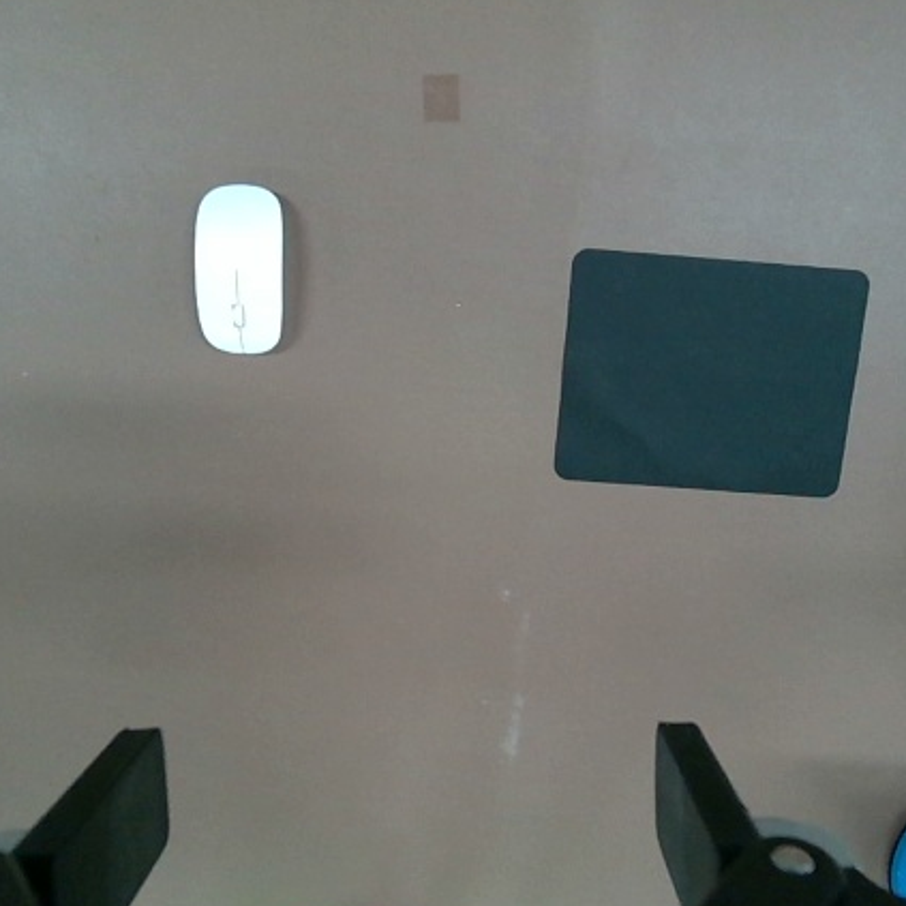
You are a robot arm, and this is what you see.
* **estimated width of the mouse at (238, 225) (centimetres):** 6
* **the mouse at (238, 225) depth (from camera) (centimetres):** 55
